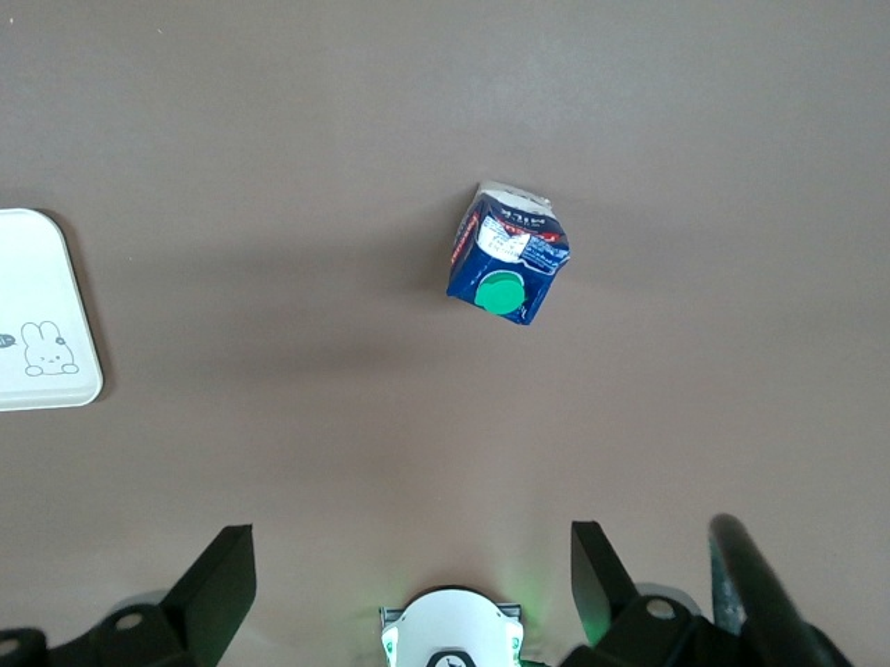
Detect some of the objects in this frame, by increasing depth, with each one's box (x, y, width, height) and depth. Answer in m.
- blue milk carton: [446, 182, 124, 143], 0.358 m
- white plastic tray: [0, 210, 103, 201], 0.595 m

